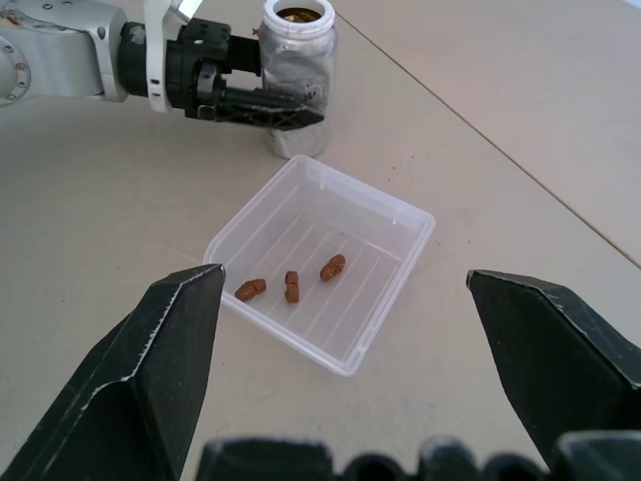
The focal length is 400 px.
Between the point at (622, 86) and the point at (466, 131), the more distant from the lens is the point at (622, 86).
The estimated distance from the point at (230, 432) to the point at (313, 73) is 23.1 cm.
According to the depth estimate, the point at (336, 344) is 23.9 cm from the camera.
